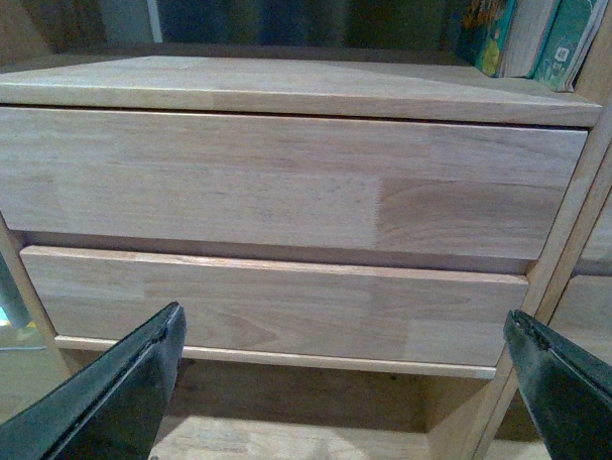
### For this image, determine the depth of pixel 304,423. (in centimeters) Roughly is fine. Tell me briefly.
The z-distance from the camera to pixel 304,423 is 78 centimeters.

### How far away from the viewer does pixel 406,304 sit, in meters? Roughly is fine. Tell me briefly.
The camera is separated from pixel 406,304 by 0.44 meters.

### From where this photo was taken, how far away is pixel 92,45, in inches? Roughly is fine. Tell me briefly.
Pixel 92,45 appears at a camera distance of 22 inches.

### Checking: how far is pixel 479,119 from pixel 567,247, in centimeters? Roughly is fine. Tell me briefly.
A string stretched from pixel 479,119 to pixel 567,247 would measure 16 centimeters.

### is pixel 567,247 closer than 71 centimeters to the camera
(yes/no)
Yes.

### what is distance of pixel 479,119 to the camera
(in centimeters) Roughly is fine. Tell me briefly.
The camera is separated from pixel 479,119 by 33 centimeters.

